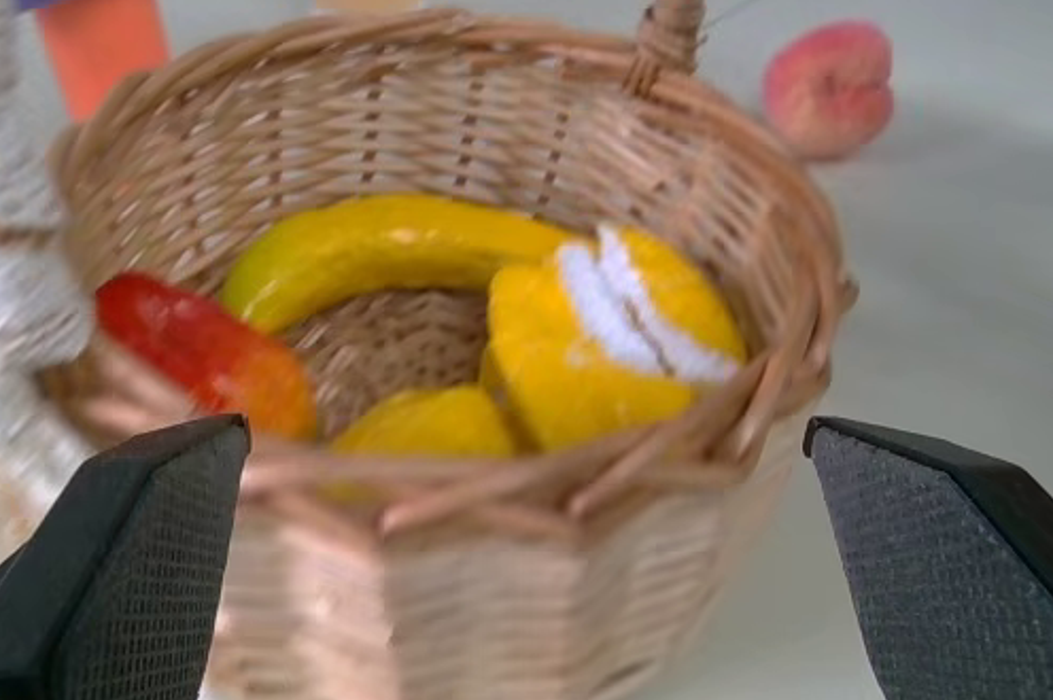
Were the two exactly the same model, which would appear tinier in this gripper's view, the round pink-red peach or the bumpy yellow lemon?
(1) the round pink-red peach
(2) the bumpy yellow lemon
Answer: 1
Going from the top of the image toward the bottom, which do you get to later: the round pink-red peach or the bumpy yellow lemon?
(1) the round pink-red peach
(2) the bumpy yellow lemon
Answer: 2
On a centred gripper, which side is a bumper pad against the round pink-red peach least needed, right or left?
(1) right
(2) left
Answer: 2
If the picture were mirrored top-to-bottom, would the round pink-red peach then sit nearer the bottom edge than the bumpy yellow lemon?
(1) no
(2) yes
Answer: 2
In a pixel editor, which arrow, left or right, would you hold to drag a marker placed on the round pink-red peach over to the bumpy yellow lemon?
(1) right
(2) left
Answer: 2
